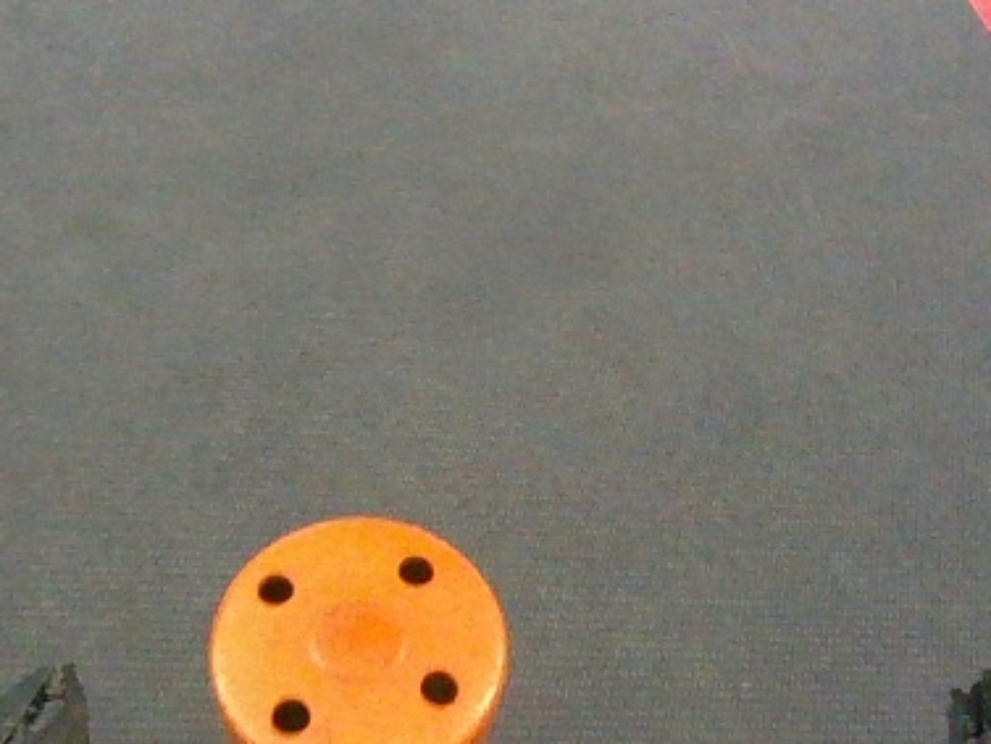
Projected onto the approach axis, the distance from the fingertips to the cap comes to 3.3 cm.
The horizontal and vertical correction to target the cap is 1.7 cm to the left and 3.2 cm down.
